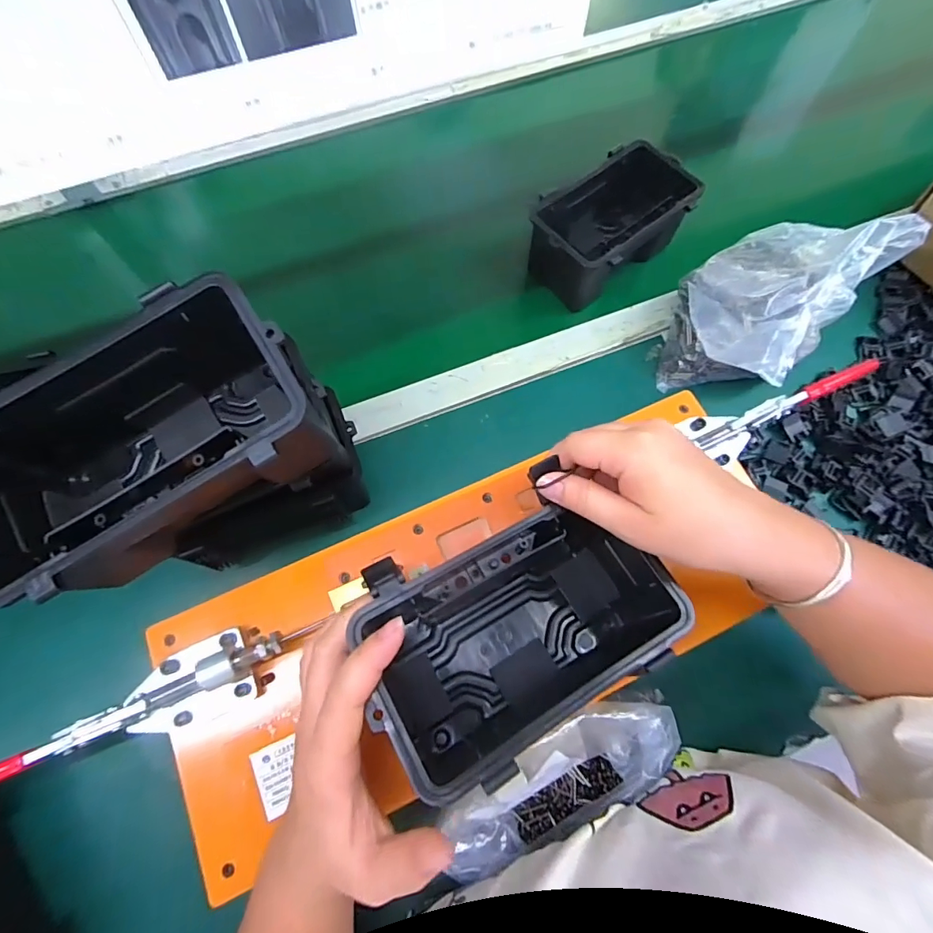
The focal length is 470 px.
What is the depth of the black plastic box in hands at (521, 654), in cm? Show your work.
Edge pixels: (373, 730), (643, 552)
Actual span: about 19.5 cm
Span in pixels = sqrt((643 - 373)^2 + (730 - 552)^2) = 323 px
Distance from the camera = focal length * actual span / span in pixels = 470 * 19.5 / 323 = 28.4 cm
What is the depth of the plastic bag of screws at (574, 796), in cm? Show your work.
Edge pixels: (450, 839), (674, 716)
Actual span: about 17.5 cm
Span in pixels = sqrt((674 - 450)^2 + (839 - 716)^2) = 256 px
Distance from the camera = focal length * actual span / span in pixels = 470 * 17.5 / 256 = 32.1 cm
